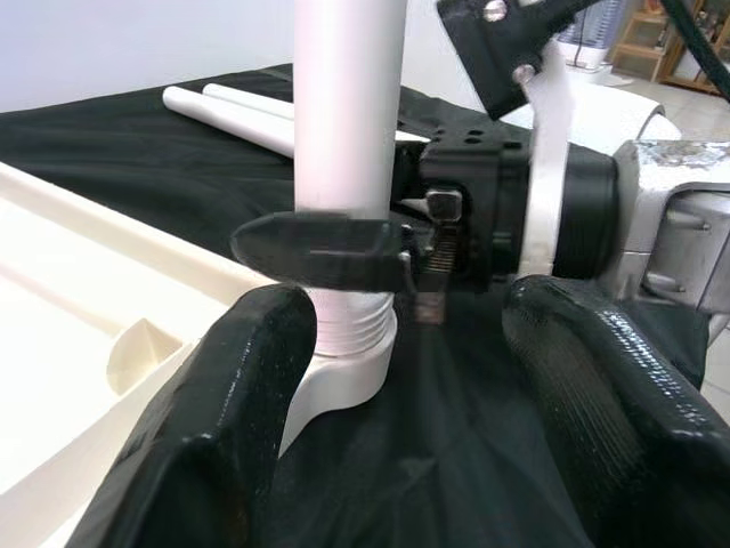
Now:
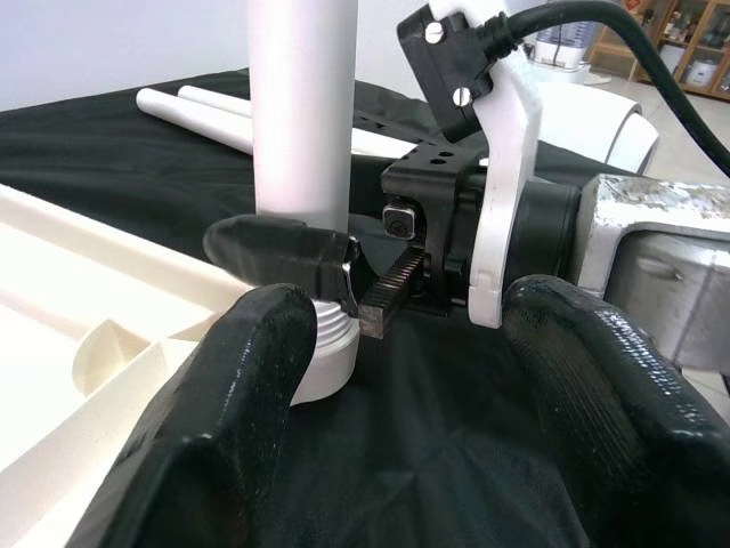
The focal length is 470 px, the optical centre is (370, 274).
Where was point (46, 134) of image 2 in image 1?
[75, 130]
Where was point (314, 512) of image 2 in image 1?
[337, 493]
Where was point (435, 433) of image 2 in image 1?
[456, 420]
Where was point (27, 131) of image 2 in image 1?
[58, 128]
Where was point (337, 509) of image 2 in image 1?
[360, 491]
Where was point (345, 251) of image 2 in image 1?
moved
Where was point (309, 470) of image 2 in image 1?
[333, 453]
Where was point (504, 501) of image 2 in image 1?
[526, 488]
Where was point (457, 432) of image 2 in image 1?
[479, 420]
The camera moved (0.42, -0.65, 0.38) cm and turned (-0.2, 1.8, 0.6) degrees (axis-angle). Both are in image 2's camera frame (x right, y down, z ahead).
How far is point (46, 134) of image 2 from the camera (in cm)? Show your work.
Match in image 1: (75, 130)
Lens distortion: small
With the camera's turn undone = (75, 130) rotated by (0.2, -1.8, -0.6) degrees = (52, 128)
Shift in x = 52 − 46 = 6 px, too small to triangulate
Estimated depth ≈ 46.1 cm
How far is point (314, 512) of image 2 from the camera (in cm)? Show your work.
Match in image 1: (337, 493)
Lens distortion: small
With the camera's turn undone = (337, 493) rotated by (0.2, -1.8, -0.6) degrees = (324, 492)
Shift in y = 492 − 512 = -20 px
Pixels from centre = 492 − 274 = 218 px
Depth = (focal length × move down − pixels from centre × move ahead) ÷ shift = (470 × (-0.65) − 218 × 0.38) ÷ (-20) = (-305.5 − 82.84) ÷ (-20) = -388.34 ÷ (-20) = 19.4 cm
